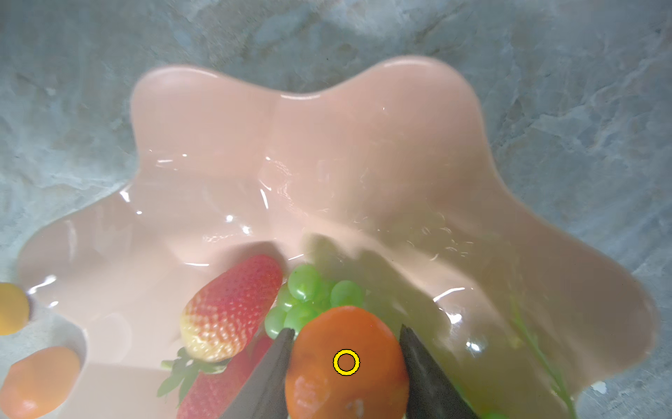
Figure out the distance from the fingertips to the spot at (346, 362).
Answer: Approximately 0.027 m
